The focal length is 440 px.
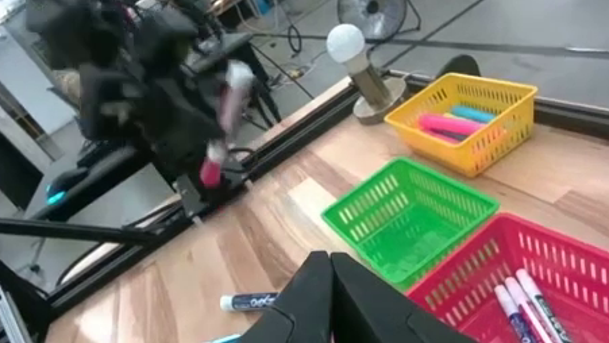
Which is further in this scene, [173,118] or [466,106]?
[466,106]

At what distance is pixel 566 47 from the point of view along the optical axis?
7.466ft

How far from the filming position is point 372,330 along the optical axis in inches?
2.68

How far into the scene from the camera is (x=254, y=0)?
15.510ft

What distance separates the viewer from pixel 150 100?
0.41m

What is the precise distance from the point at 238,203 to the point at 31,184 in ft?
11.90

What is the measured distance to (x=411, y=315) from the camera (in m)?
0.07

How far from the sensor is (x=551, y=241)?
0.31m

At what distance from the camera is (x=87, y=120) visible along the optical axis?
400 millimetres

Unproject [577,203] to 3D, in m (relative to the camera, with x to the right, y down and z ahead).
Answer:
(0.236, 0.028, 0.387)

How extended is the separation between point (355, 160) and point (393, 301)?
567 millimetres

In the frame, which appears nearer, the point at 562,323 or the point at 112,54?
the point at 562,323

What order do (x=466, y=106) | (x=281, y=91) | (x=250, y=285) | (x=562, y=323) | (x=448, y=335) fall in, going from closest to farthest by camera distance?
(x=448, y=335) → (x=562, y=323) → (x=250, y=285) → (x=466, y=106) → (x=281, y=91)

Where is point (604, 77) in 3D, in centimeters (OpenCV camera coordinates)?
(128.3, -40.0, 193.9)

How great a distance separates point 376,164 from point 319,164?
0.360 ft

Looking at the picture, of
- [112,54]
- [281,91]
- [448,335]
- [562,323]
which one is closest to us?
[448,335]

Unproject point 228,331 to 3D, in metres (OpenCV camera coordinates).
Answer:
(-0.083, 0.175, 0.469)

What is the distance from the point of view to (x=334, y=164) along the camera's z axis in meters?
0.66

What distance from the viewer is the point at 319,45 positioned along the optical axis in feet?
12.90

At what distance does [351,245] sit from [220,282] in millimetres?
215

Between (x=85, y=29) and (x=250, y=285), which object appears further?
(x=250, y=285)

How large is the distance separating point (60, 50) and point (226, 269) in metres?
0.32

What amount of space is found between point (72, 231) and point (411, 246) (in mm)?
519
